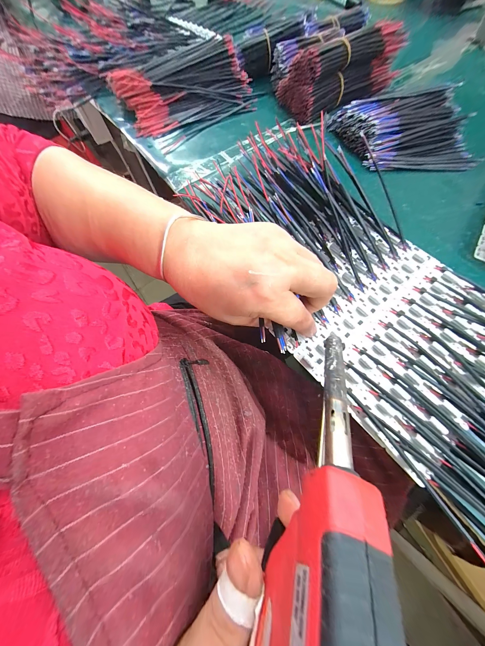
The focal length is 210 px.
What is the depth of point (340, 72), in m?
0.303
